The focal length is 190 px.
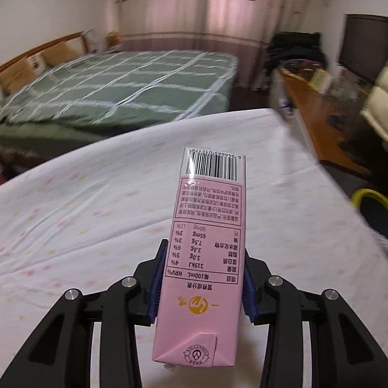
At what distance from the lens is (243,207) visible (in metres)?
0.10

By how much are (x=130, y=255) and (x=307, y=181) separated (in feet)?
0.85

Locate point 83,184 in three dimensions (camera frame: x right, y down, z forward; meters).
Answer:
(-0.142, -0.013, 0.219)

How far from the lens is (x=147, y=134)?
0.868 feet

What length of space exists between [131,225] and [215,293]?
0.469ft

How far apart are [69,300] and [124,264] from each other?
115 millimetres

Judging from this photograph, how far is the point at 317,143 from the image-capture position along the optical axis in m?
0.66

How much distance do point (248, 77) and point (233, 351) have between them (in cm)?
290.3

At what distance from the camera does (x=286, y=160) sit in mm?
274

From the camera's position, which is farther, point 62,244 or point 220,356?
point 62,244

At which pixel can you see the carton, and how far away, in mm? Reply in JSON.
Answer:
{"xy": [206, 258], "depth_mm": 84}

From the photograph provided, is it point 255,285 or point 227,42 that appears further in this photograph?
point 227,42

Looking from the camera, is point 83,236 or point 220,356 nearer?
point 220,356

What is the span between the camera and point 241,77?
2.31 metres

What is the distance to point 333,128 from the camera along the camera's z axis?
77.2 cm

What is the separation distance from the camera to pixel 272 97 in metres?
1.69

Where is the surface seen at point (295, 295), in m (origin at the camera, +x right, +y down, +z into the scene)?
(0.041, 0.041, 0.064)

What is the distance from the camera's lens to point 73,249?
0.569 ft
